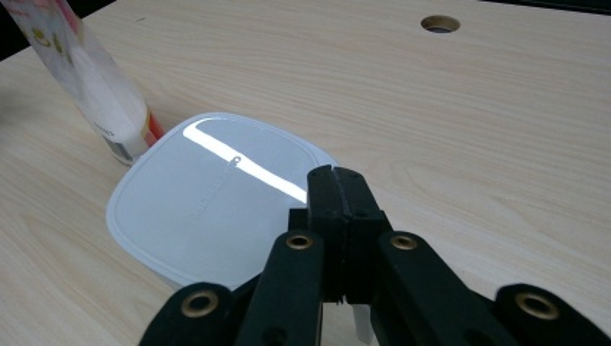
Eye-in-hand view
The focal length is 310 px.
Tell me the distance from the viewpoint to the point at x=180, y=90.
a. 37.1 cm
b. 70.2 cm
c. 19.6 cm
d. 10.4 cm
a. 37.1 cm
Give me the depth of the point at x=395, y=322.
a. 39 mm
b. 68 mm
b. 68 mm
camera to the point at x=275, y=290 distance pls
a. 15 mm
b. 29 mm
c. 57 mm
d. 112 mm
c. 57 mm
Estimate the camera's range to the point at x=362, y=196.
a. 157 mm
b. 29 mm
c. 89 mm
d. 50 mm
c. 89 mm
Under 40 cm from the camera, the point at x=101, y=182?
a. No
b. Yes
b. Yes
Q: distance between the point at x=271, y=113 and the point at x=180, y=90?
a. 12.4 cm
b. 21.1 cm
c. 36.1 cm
a. 12.4 cm
